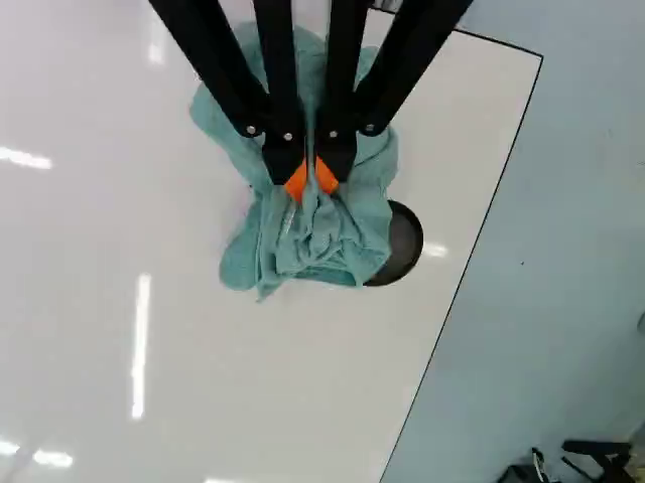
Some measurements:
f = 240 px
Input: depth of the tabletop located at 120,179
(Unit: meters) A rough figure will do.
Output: 0.21
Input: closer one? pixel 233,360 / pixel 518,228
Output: pixel 233,360
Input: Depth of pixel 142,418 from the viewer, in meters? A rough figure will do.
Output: 0.28
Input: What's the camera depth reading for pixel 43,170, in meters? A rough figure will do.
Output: 0.21
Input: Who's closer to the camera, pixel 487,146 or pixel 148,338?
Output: pixel 487,146
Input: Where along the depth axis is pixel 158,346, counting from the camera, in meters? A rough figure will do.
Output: 0.26
